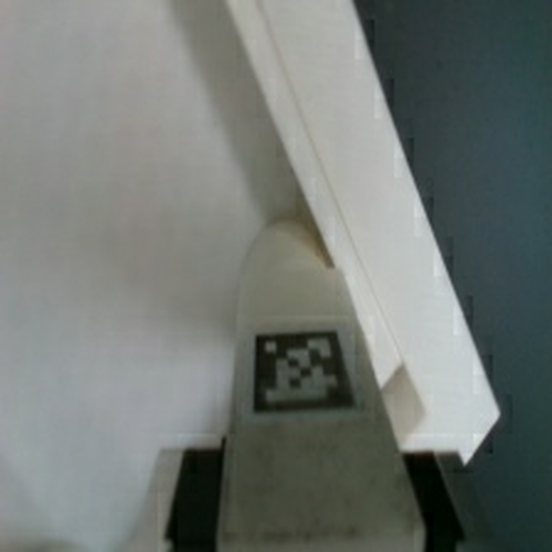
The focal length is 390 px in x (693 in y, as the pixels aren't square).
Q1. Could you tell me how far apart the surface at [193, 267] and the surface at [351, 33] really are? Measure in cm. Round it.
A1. 7

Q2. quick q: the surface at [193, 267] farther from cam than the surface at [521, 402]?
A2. nope

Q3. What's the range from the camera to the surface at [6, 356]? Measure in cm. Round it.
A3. 14

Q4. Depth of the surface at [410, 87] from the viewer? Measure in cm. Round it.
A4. 14

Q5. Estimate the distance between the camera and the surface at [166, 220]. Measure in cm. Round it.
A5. 14

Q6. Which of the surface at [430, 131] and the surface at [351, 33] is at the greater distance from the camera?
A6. surface at [430, 131]

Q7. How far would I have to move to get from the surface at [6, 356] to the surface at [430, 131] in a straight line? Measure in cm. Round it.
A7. 16

